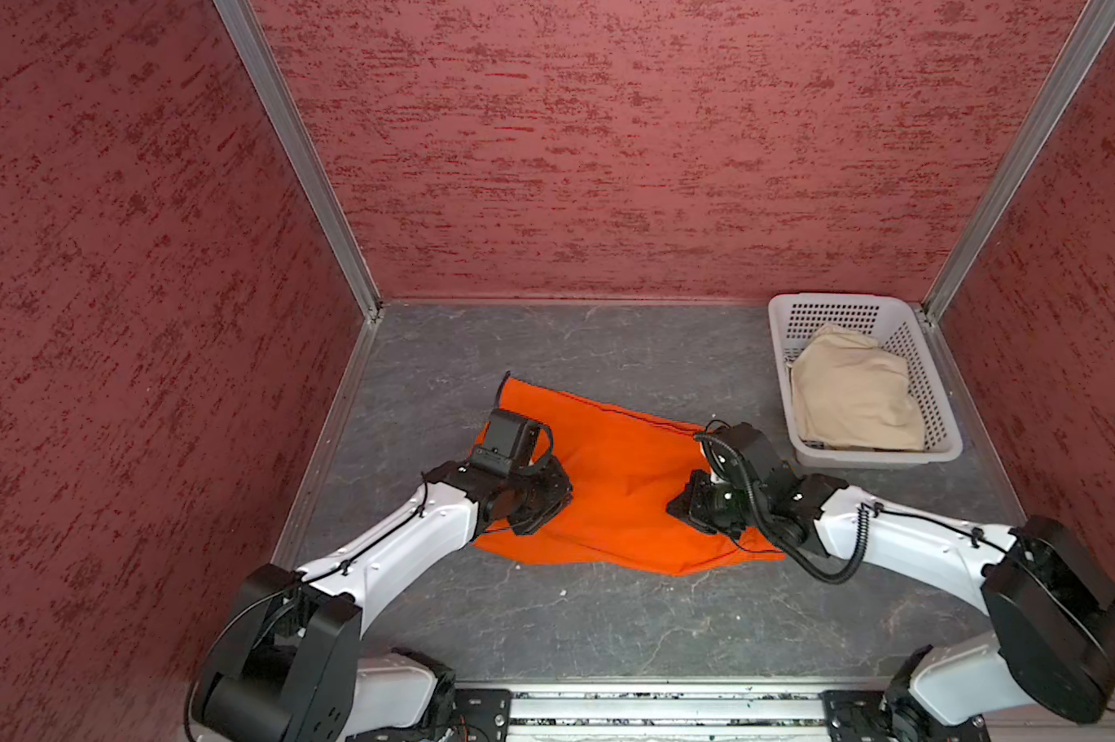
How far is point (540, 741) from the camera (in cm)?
74.0
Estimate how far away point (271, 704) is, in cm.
41.8
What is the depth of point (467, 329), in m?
1.19
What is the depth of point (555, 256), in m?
1.18
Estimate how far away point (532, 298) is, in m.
1.28
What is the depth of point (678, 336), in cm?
118.8
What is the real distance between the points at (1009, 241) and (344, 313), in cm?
126.7
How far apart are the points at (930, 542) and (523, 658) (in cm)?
55.6
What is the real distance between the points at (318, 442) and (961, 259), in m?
1.27
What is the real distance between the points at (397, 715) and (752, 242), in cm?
93.8
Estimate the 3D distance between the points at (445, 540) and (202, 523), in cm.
43.8
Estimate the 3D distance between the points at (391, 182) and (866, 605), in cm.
104.2
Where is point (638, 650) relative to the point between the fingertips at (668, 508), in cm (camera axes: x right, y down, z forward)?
-4.5, 18.3, -5.0
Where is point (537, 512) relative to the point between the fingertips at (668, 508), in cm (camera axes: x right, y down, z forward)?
-17.8, -1.7, -8.6
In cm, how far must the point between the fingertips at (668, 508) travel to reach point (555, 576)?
20.0
